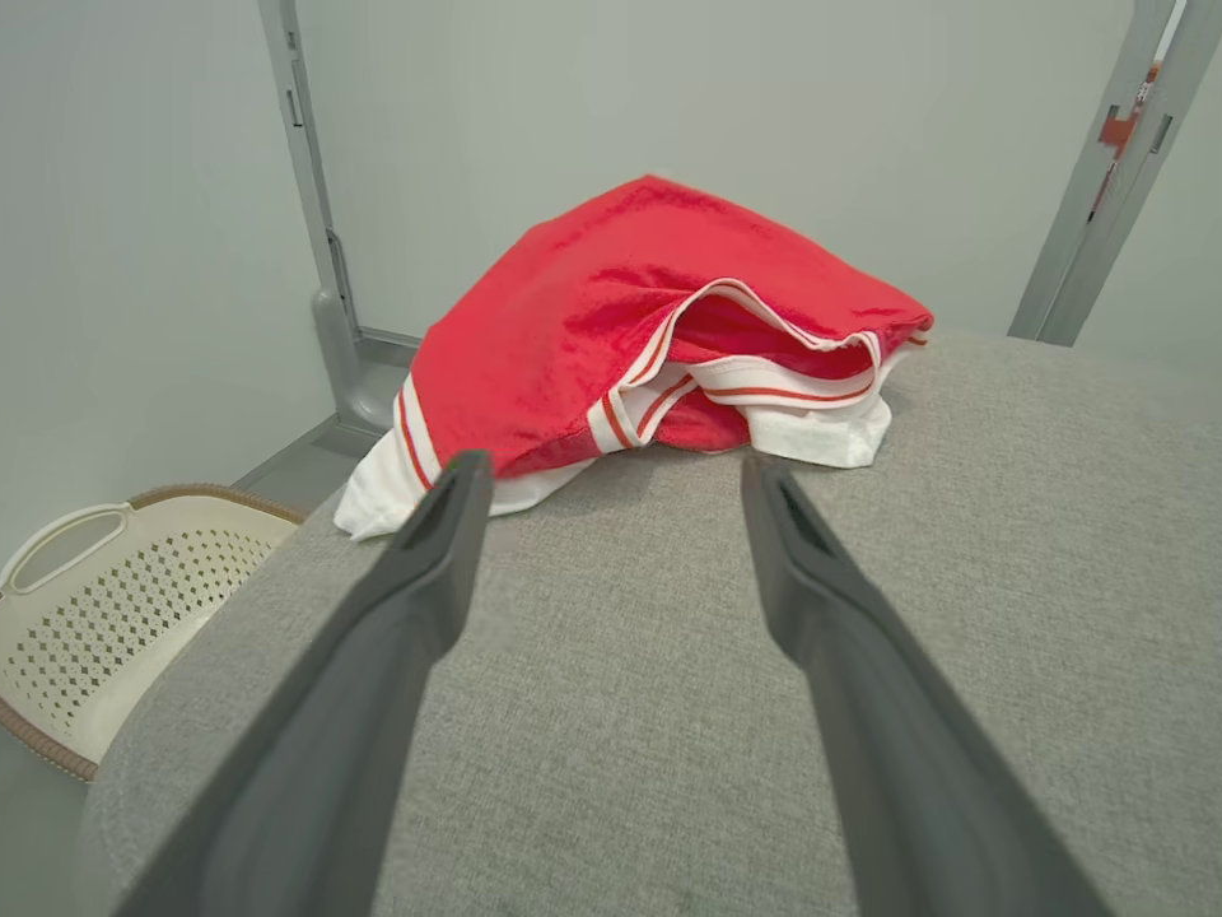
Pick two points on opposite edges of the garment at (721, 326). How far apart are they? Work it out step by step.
Real size ≈ 26.0 cm
Opposite edges: (408, 372), (913, 298)
Size in the image = sqrt((913 - 408)^2 + (372 - 298)^2) = 510 px
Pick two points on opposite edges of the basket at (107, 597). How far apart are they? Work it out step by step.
Real size ≈ 25.7 cm
Opposite edges: (2, 726), (200, 484)
Size in the image = sqrt((200 - 2)^2 + (726 - 484)^2) = 313 px
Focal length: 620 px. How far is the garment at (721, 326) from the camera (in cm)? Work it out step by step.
Depth = focal length * real size / size in the image = 620 * 26.0 / 510 = 31.6 cm
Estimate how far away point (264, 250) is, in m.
0.652
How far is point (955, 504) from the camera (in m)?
0.278
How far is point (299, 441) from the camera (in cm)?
77.6
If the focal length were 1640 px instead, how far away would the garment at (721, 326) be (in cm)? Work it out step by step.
Depth = focal length * real size / size in the image = 1640 * 26.0 / 510 = 83.6 cm
